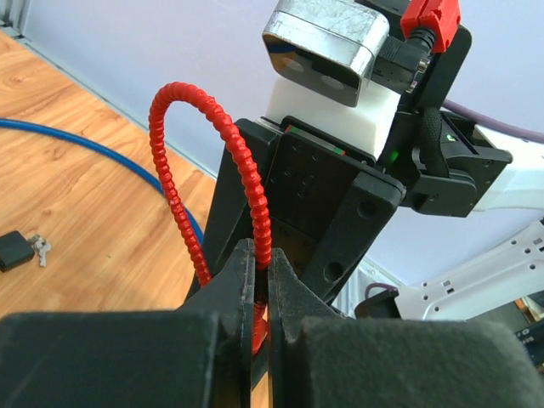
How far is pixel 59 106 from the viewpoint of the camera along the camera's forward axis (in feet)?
1.84

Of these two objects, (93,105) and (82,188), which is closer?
(82,188)

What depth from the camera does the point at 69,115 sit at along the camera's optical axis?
1.840 feet

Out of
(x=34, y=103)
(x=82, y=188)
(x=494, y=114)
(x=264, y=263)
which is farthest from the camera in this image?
(x=494, y=114)

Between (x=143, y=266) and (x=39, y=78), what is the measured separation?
1.200 feet

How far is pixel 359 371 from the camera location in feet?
0.10

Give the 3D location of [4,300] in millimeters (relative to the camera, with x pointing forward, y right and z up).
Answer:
(343, -258, -93)

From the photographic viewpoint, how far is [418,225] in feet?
2.54

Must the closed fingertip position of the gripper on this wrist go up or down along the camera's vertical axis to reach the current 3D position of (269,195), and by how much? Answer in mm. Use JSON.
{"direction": "up", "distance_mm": 25}

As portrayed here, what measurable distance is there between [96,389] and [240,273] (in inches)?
3.08

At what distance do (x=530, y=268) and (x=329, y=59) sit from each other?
38.4cm

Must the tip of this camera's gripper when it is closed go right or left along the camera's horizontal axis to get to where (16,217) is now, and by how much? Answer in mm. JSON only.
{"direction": "left", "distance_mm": 285}

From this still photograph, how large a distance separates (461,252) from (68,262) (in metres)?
0.74

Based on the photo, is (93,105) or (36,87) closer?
(36,87)

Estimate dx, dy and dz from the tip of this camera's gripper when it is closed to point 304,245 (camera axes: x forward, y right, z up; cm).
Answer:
(5.0, 2.2, -0.2)

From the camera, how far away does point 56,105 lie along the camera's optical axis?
0.56m

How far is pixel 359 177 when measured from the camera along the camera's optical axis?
16.0 centimetres

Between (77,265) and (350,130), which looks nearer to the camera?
(350,130)

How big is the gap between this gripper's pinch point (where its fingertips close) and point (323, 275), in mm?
36

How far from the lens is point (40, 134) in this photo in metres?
0.50

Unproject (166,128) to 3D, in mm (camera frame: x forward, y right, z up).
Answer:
(737, -214, 152)

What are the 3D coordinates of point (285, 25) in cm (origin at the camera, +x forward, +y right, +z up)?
(13.1, 0.5, 6.4)

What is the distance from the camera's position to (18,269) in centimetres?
36.8

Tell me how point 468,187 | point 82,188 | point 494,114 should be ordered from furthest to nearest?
point 494,114 → point 82,188 → point 468,187

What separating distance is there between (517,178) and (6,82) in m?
0.65

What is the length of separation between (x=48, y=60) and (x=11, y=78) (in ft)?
0.57

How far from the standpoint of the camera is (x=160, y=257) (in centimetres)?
48.9
